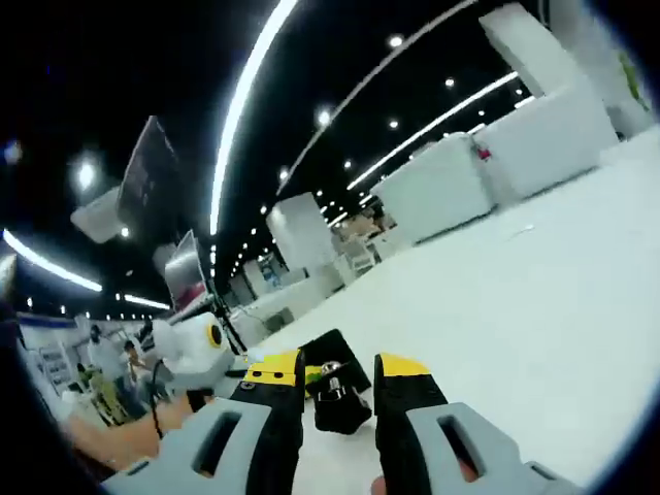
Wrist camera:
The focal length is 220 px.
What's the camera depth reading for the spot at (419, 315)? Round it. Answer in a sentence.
It's roughly 26 centimeters from the lens.

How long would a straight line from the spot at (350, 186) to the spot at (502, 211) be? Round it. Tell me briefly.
Somewhere around 470 centimeters.

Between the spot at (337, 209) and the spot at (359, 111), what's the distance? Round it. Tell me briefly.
approx 236 centimeters

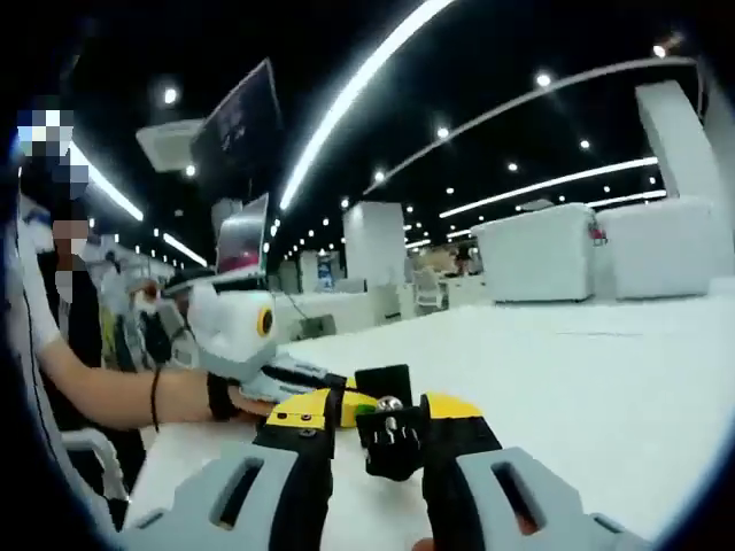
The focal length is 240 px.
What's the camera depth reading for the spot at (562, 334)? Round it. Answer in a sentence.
It's roughly 33 centimeters from the lens.

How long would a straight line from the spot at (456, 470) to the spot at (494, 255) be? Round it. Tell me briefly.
Somewhere around 82 centimeters.

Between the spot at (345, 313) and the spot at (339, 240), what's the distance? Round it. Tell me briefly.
approx 355 centimeters

